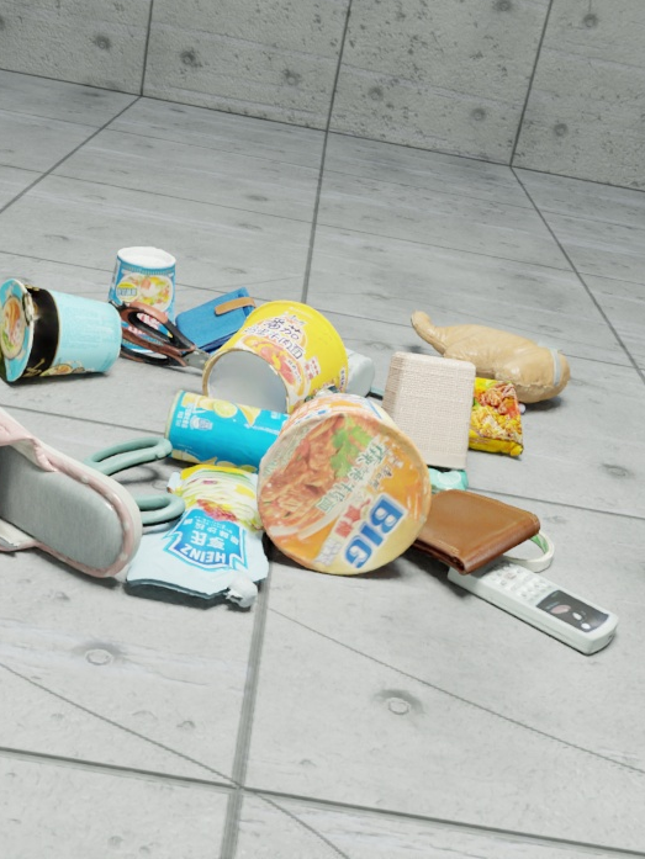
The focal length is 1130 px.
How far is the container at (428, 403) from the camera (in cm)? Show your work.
Opposite edges: (431, 355), (431, 466)
True size ≈ 11.8 cm
Size in the image = 466 - 355 = 111 px
Distance = focal length · true size / size in the image = 1130 · 11.8 / 111 = 120.1 cm
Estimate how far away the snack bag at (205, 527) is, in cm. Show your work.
Opposite edges: (204, 463), (204, 600)
True size ≈ 11.9 cm
Size in the image = 600 - 463 = 137 px
Distance = focal length · true size / size in the image = 1130 · 11.9 / 137 = 98.2 cm
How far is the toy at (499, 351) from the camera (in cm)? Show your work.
Opposite edges: (410, 320), (567, 384)
True size ≈ 22.2 cm
Size in the image = √((567 - 410)² + (384 - 320)²) = 170 px
Distance = focal length · true size / size in the image = 1130 · 22.2 / 170 = 147.6 cm
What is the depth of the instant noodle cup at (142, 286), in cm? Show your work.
Opposite edges: (161, 248), (162, 317)
True size ≈ 8.5 cm
Size in the image = √((162 - 161)² + (317 - 248)²) = 69 px
Distance = focal length · true size / size in the image = 1130 · 8.5 / 69 = 139.2 cm
